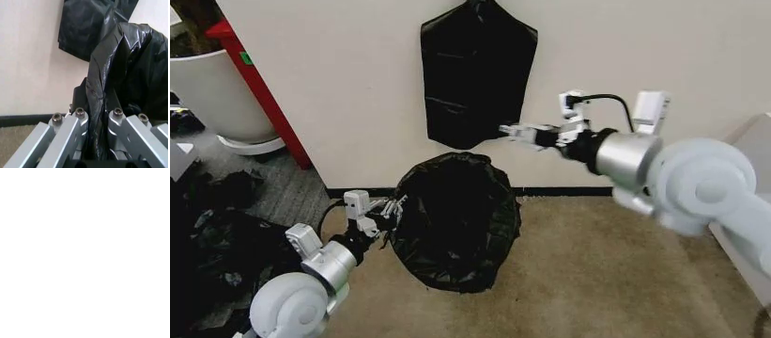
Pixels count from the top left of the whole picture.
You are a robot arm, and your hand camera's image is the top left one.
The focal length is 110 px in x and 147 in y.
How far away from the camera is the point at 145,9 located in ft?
1.578

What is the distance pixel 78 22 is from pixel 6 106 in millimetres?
384

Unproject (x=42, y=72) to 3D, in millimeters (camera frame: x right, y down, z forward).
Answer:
(-162, -34, 437)

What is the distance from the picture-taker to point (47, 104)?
532 mm

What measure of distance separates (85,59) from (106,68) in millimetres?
247

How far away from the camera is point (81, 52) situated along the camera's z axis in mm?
337

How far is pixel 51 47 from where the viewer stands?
404 mm

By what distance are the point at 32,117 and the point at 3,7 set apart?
36.0 cm

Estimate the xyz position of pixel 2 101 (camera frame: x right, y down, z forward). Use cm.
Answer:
(-31.7, 5.1, 43.2)

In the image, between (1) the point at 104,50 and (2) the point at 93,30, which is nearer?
(1) the point at 104,50

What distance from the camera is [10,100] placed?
44.3 centimetres

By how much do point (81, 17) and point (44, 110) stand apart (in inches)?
14.92

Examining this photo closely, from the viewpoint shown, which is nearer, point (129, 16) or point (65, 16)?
point (65, 16)

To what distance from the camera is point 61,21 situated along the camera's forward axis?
0.313 metres

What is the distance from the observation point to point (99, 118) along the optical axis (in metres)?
0.095

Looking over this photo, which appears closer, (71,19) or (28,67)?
(71,19)

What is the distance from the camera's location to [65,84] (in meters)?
0.512

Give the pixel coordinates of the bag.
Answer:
(135, 69)
